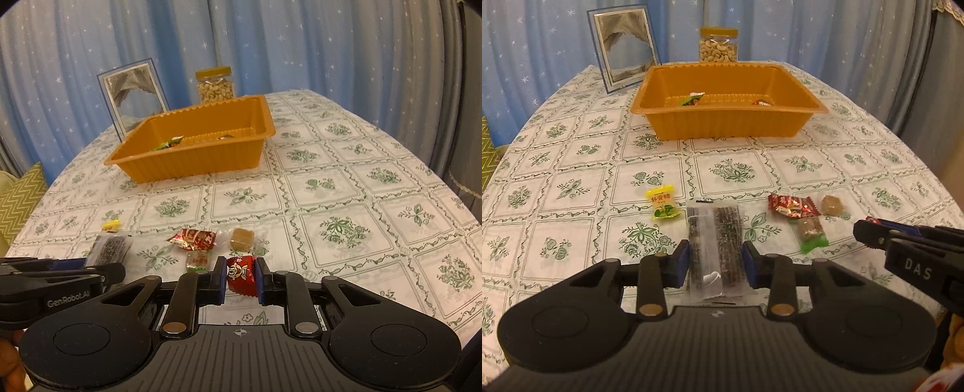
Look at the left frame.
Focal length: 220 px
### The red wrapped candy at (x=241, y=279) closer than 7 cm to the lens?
No

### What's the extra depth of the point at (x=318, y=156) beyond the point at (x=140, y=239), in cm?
Roughly 8.5 cm

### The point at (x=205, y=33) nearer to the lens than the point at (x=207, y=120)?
No

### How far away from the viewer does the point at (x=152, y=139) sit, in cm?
Roughly 44.8 cm

